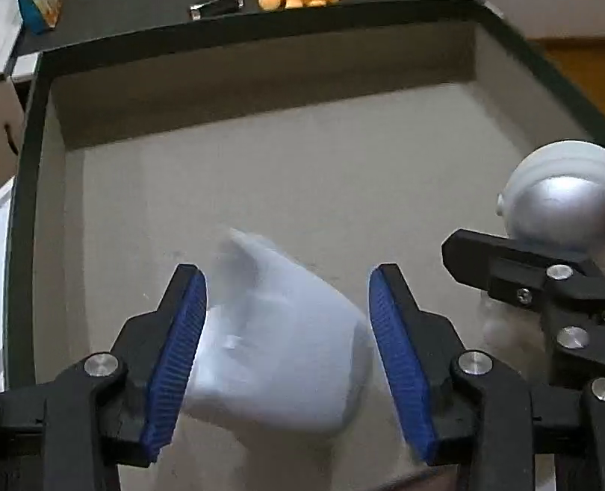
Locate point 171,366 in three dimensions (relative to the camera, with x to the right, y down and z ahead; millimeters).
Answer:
(-26, 26, 90)

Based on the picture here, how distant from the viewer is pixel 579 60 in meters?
1.638

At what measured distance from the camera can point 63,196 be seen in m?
0.209

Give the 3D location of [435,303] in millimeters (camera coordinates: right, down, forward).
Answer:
(59, 27, 199)

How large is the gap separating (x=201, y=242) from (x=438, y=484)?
0.148 meters

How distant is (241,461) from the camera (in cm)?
15.7

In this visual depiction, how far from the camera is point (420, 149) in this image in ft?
0.828

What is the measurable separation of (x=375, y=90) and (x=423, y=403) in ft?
0.776

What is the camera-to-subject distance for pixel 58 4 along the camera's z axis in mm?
899

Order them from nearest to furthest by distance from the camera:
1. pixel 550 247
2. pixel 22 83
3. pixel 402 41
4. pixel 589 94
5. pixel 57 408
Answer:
1. pixel 57 408
2. pixel 550 247
3. pixel 402 41
4. pixel 22 83
5. pixel 589 94

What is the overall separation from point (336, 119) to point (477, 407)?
21.3 centimetres

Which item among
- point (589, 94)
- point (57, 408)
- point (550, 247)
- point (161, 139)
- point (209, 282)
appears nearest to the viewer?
point (57, 408)

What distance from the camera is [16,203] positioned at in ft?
0.499

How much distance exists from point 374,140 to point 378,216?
0.178 feet

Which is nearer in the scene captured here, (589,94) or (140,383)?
(140,383)

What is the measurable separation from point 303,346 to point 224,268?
0.228ft

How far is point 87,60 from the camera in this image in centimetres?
21.3

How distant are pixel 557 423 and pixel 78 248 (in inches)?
7.88

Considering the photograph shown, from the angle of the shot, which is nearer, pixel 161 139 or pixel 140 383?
pixel 140 383

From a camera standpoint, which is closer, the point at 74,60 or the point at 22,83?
the point at 74,60

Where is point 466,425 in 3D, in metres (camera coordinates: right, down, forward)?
(0.029, 0.033, 0.074)

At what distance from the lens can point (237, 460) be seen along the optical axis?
0.157 m

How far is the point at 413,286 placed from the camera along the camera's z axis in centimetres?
20.3
